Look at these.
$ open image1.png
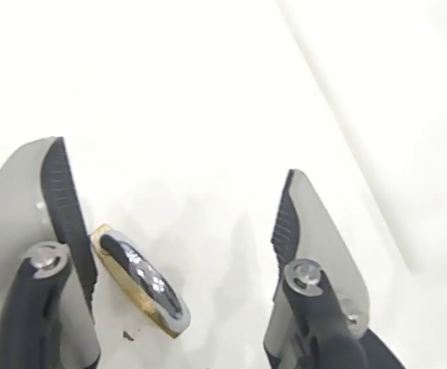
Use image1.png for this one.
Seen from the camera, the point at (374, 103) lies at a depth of 213 millimeters.
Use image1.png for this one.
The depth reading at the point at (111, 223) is 165 millimeters.
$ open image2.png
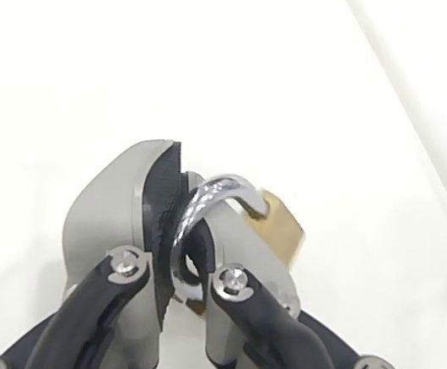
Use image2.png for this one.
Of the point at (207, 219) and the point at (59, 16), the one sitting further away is the point at (59, 16).
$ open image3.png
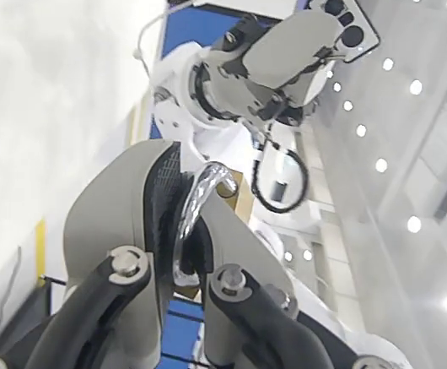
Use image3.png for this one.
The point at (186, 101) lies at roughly 387 millimeters from the camera.
